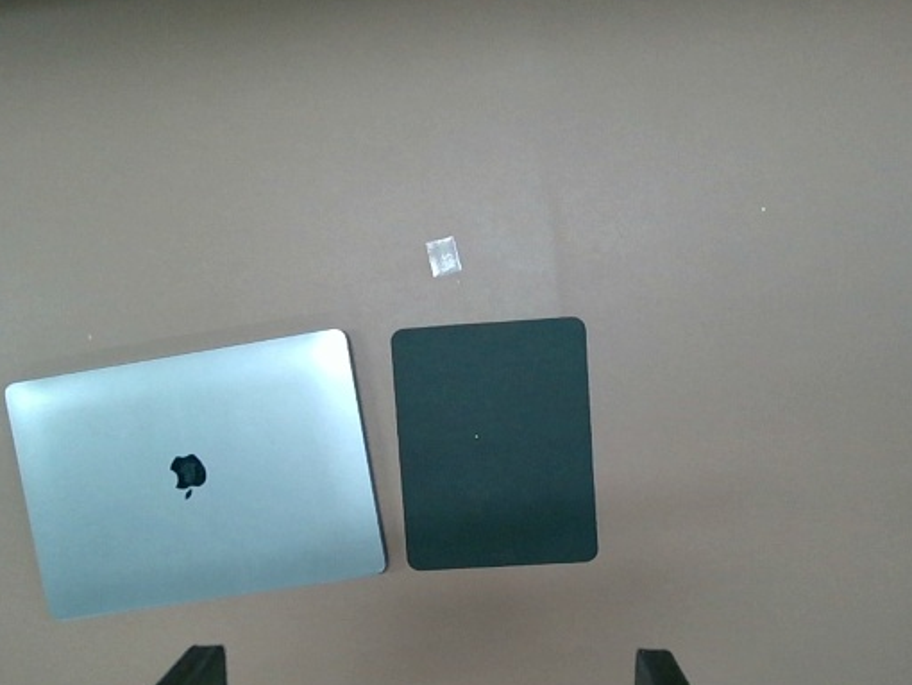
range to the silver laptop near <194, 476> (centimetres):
59
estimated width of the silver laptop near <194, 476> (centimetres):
21
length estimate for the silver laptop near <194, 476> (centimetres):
31
